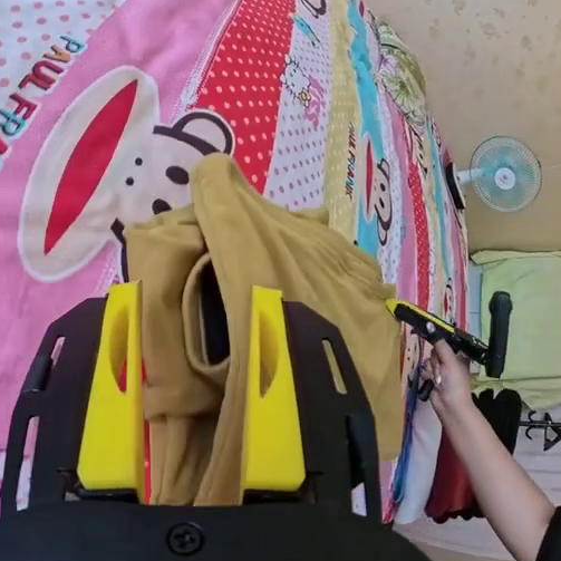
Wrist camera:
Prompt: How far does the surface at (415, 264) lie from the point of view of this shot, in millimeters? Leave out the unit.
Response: 802

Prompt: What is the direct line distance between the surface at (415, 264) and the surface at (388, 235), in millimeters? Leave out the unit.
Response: 177

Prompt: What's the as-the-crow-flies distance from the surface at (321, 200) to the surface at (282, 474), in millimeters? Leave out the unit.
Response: 417

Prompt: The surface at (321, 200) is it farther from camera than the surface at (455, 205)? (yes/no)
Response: no

